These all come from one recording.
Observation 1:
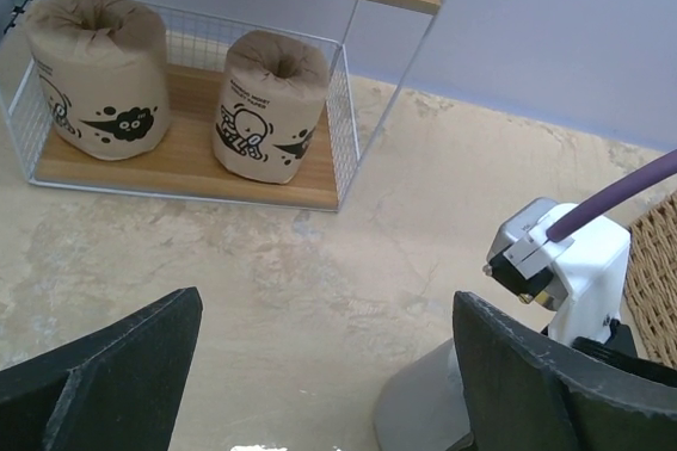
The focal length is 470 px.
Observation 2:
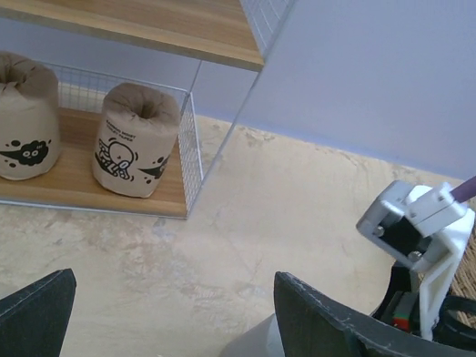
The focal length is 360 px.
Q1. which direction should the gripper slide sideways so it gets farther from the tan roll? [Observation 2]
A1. Right

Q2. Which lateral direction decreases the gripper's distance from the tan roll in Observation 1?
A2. Left

